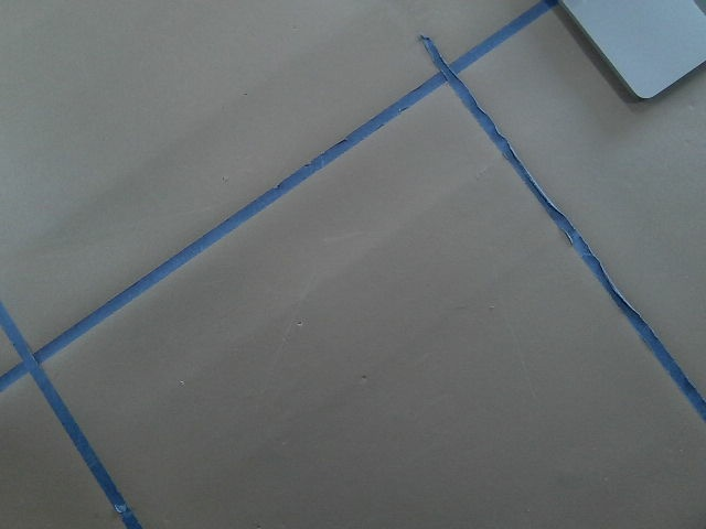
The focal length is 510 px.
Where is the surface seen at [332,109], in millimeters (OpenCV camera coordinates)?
(-17, -127, 412)

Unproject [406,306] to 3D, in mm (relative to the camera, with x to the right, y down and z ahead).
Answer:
(41, 30, 395)

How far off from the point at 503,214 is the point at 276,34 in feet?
0.77

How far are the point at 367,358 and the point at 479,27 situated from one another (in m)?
0.28

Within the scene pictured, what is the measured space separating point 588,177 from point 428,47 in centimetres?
16.4

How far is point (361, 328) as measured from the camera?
39.4cm

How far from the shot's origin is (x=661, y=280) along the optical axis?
15.39 inches

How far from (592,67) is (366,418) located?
12.95 inches

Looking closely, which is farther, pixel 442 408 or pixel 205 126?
pixel 205 126

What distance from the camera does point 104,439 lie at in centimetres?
39.2

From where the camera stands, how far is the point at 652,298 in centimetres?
39.0

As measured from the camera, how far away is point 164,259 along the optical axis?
0.40m

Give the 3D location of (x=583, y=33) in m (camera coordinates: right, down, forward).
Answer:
(0.185, -0.189, 0.412)

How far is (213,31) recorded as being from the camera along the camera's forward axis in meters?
0.42

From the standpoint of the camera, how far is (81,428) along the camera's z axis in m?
0.39

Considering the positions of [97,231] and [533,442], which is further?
[97,231]

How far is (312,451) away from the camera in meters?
0.39

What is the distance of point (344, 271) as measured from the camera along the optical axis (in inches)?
15.71

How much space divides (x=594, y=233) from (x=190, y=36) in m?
0.36

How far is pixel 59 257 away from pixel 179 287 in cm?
10.0
